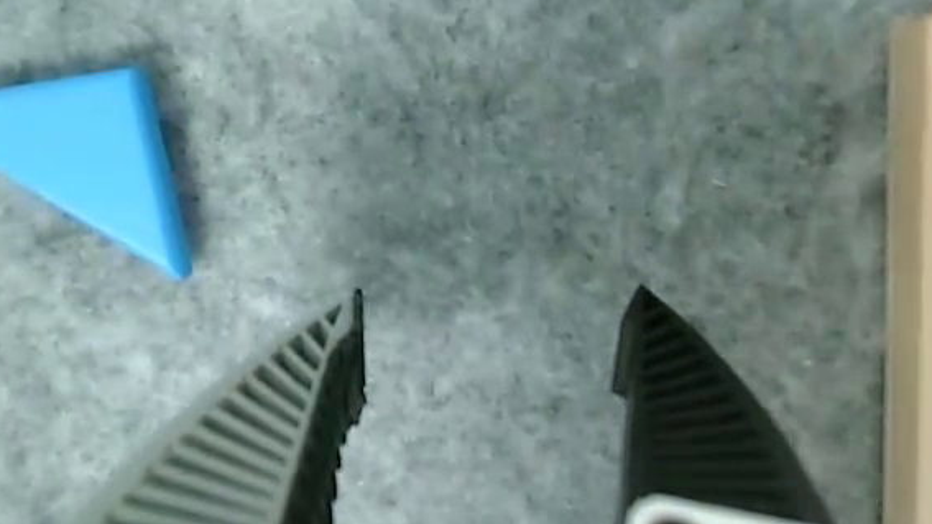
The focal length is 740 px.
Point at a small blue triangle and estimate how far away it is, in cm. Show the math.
Position in the image: (73, 138)
Opposite edges: (51, 202), (128, 68)
Apparent span = √((128 - 51)² + (202 - 68)²) = 155 px
Physical span ≈ 2.4 cm
Depth = focal length × physical span / apparent span = 740 × 2.4 / 155 = 11.5 cm
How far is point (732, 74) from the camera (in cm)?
11.7
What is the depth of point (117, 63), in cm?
11.5
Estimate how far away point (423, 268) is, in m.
0.12
